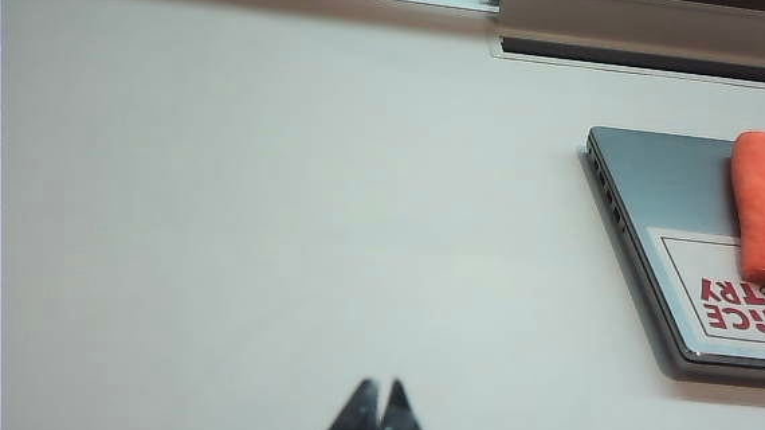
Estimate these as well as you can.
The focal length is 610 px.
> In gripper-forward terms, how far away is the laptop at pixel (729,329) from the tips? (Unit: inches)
Roughly 6.4 in
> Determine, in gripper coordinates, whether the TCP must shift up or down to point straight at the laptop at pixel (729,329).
Down
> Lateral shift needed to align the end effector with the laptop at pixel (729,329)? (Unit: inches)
Right 6.0 in
